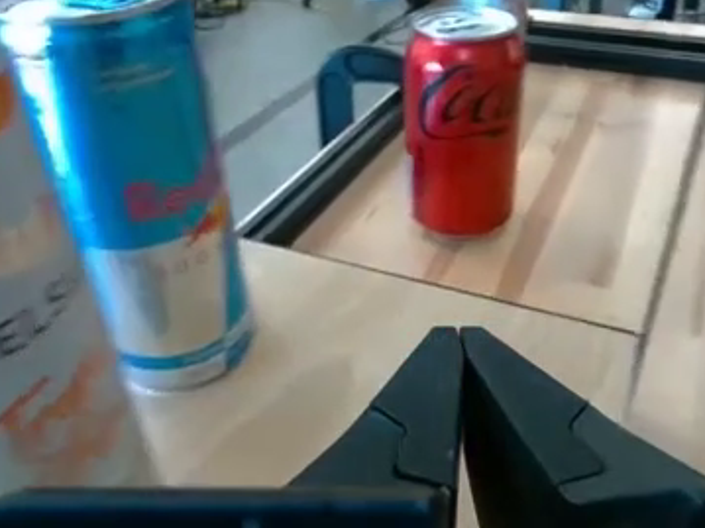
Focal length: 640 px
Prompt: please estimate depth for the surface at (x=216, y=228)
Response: approximately 21.2 cm

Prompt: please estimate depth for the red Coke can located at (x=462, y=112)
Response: approximately 32.9 cm

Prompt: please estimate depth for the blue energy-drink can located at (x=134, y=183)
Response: approximately 18.7 cm

